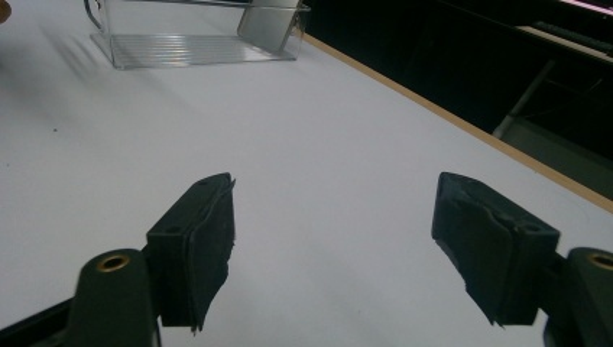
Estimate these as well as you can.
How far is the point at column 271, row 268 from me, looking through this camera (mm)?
approx. 185 millimetres
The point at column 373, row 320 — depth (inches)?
approx. 6.9 inches
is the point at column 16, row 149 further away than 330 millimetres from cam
no
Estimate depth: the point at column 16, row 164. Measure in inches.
approx. 7.8 inches
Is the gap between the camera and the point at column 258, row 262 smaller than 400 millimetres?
yes
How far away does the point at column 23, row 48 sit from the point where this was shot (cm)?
approx. 30.9 centimetres
